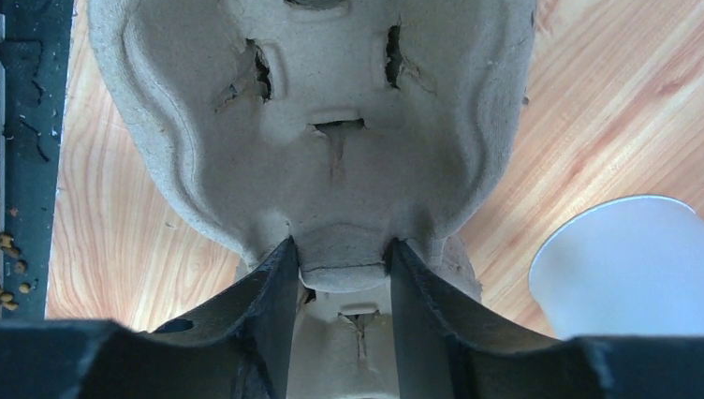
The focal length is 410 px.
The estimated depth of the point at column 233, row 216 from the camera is 13.2cm.
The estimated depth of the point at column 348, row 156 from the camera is 14.6cm.
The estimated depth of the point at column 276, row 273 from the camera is 10.9cm.
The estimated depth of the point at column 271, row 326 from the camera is 8.9cm.
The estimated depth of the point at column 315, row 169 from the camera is 14.5cm.
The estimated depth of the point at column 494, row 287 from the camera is 27.1cm.
